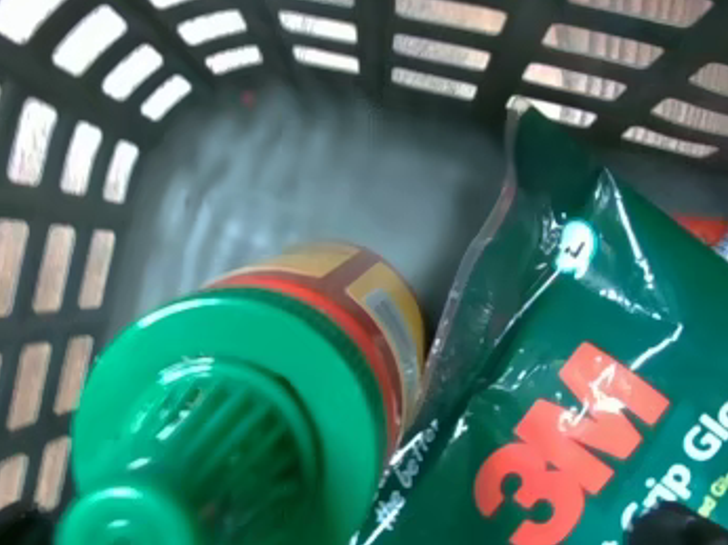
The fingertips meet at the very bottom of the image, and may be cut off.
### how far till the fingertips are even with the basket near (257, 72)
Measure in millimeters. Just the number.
162

